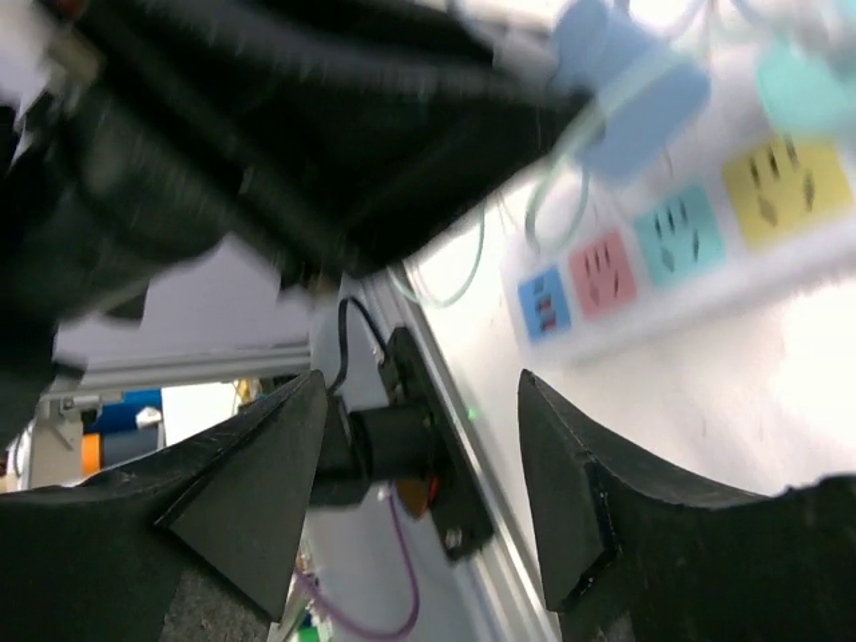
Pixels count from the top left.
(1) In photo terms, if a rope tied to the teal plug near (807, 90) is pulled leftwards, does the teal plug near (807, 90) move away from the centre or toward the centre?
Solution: Toward the centre
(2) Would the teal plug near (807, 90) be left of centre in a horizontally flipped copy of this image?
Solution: Yes
